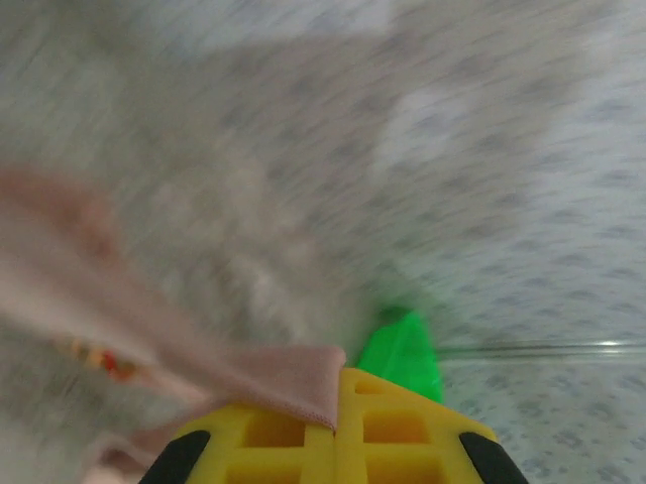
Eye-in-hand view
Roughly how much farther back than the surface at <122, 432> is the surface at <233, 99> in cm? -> 15.3 centimetres
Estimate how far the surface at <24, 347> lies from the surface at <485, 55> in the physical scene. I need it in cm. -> 55.2 centimetres
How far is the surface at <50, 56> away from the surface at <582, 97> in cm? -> 59.4 centimetres
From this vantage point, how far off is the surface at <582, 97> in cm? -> 46.1 centimetres
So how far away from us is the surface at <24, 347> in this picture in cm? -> 34.9 centimetres
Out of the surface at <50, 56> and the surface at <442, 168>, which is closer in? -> The surface at <50, 56>
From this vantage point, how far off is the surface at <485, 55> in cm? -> 44.7 centimetres
